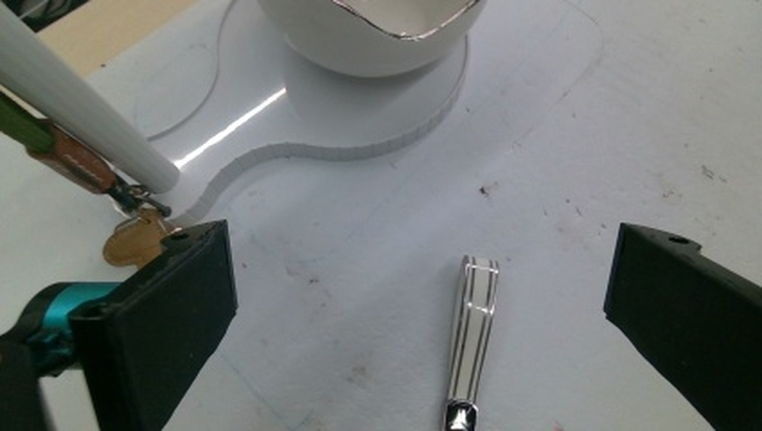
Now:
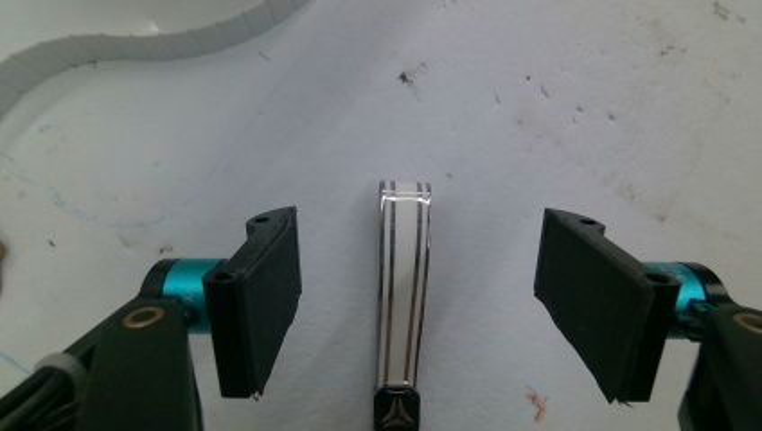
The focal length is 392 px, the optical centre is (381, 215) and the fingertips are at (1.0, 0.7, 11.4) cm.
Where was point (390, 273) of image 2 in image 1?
[467, 316]
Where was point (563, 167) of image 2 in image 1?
[589, 265]
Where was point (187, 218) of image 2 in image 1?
[331, 262]
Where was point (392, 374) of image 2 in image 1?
[459, 391]
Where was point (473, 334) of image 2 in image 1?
[518, 375]
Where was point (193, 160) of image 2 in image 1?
[339, 225]
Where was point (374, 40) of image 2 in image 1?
[465, 164]
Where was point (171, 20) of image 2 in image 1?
[346, 140]
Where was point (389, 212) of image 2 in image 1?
[470, 275]
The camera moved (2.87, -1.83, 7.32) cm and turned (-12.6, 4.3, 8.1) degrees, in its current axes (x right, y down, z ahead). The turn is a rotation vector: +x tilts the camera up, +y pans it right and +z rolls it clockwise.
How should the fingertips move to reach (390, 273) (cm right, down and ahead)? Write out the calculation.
In image 1: (467, 316)
Lens distortion: small
Without the rotation = (467, 316) rotated by (12.6, -4.3, -8.1) degrees = (441, 217)
Disparity in y = 217 - 273 = -56 px
Pixels from centre = 217 - 215 = 2 px
Depth = (focal length * move down - pixels from centre * move ahead) / disparity = (392 * (-1.83) - 2 * 7.32) / (-56) = (-717.36 - 14.64) / (-56) = -732 / (-56) = 13.1 cm
Right of the camera = (x - centre x) * depth / focal length = (390 - 381) * 13.1 / 392 = 0.3 cm
Down from the camera = (y - centre y) * depth / focal length = (273 - 215) * 13.1 / 392 = 1.9 cm
From the fingertips = (right, down, depth) - fingertips = (0.3, 1.9, 13.1) - (1.0, 0.7, 11.4) = (-0.7, 1.2, 1.7) cm
Would closing now pinch that exact spot? maybe
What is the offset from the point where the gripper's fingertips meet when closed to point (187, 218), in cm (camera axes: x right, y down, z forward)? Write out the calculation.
In image 1: (331, 262)
Lens distortion: small
Without the rotation = (331, 262) rotated by (12.6, -4.3, -8.1) degrees = (302, 184)
Disparity in x = 302 - 187 = 115 px
Pixels from centre = 302 - 381 = -79 px
Depth = (focal length * move right - pixels from centre * move ahead) / disparity = (392 * 2.87 - (-79) * 7.32) / 115 = (1125.04 - (-578.28)) / 115 = 1703.32 / 115 = 14.8 cm
Right of the camera = (x - centre x) * depth / focal length = (187 - 381) * 14.8 / 392 = -7.3 cm
Down from the camera = (y - centre y) * depth / focal length = (218 - 215) * 14.8 / 392 = 0.1 cm
From the fingertips = (right, down, depth) - fingertips = (-7.3, 0.1, 14.8) - (1.0, 0.7, 11.4) = (-8.3, -0.6, 3.4) cm
Would closing now pinch that exact spot? no
